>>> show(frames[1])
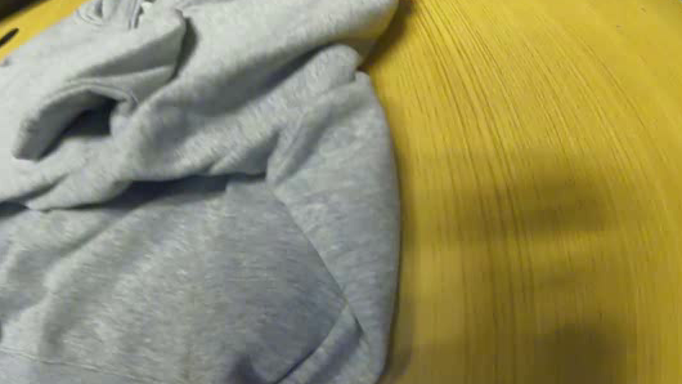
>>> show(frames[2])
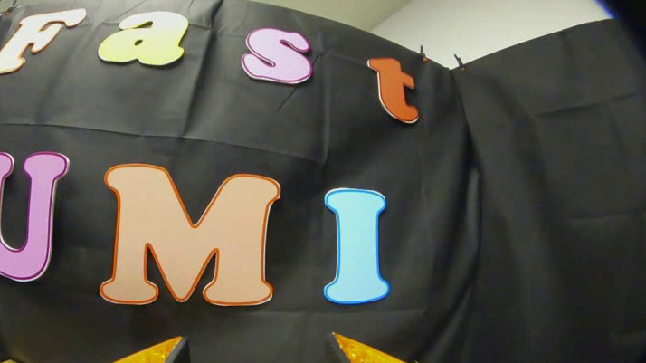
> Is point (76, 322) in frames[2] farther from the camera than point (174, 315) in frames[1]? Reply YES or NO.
YES
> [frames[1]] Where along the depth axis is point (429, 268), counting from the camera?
Around 18.6 centimeters
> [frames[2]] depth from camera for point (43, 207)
Around 36.6 centimeters
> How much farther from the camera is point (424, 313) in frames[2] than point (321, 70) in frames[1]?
51.3 centimeters
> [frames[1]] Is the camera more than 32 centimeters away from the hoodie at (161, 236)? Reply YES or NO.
NO
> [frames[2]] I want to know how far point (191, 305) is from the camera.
Around 51.1 centimeters
